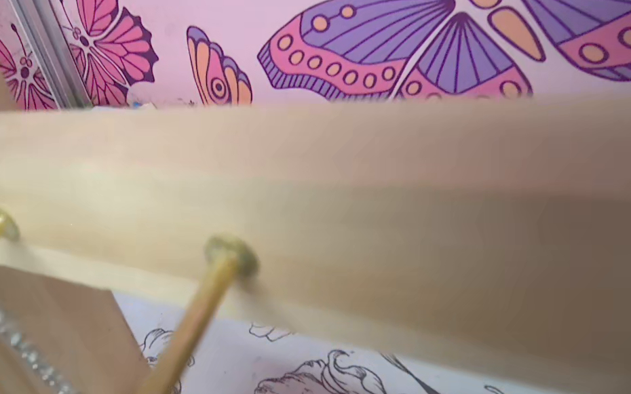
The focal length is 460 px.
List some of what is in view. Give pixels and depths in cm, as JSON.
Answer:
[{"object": "hook", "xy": [179, 348], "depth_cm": 4.0}, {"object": "jewelry display stand", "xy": [395, 192], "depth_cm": 4.2}]

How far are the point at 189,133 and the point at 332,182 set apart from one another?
1.9cm

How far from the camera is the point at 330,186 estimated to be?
4.3cm

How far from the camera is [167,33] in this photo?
46.8 centimetres

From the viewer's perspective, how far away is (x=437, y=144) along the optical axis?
45 mm

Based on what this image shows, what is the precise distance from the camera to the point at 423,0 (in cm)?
36.7

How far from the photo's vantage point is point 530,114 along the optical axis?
4.6 centimetres

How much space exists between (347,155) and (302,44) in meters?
0.390

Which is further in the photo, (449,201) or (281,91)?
(281,91)

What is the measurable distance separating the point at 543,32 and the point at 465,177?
344mm

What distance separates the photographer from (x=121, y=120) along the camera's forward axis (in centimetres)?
5.7

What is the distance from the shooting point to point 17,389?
8.2 cm

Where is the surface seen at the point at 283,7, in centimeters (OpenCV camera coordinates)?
(-3.2, -14.6, 40.9)

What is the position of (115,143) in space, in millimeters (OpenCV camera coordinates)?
(-25, -6, 53)

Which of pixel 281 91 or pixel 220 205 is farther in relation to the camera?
pixel 281 91

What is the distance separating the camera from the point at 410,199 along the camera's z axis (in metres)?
0.042
